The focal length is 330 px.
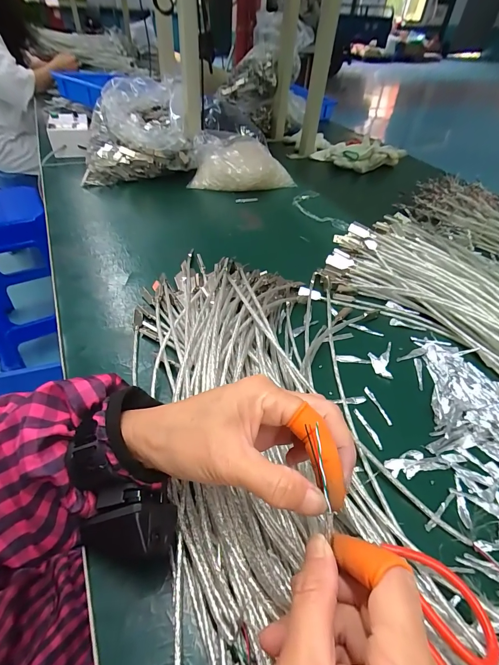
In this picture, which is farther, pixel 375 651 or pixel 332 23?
pixel 332 23

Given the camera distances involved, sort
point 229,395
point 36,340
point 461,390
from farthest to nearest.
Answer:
point 36,340
point 461,390
point 229,395

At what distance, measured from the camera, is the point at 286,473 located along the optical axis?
17.6 centimetres

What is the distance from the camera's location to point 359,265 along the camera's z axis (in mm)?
499

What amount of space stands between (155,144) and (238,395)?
2.154 ft

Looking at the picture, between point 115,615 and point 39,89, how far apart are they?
5.942 feet

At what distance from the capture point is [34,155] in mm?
1428

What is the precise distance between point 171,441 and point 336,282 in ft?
1.24

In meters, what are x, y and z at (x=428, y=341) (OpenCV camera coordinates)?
(0.228, 0.011, 0.424)

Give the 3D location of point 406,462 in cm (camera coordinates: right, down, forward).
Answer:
(14.6, 12.1, 31.1)

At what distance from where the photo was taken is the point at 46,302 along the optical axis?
1.57m

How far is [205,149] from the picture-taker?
72.8 cm

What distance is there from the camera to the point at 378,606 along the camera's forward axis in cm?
13.3

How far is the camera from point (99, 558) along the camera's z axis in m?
0.24

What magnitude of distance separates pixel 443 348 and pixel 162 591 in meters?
0.39

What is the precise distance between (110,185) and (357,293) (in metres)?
0.58

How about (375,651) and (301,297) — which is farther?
(301,297)

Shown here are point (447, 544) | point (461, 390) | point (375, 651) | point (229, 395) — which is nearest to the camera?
point (375, 651)

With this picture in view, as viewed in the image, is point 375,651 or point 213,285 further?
point 213,285

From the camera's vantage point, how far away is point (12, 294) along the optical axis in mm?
1515

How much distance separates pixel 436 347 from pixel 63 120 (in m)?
1.07

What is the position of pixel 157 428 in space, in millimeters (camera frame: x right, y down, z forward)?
(-54, 57, 196)

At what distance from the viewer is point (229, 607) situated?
212 mm
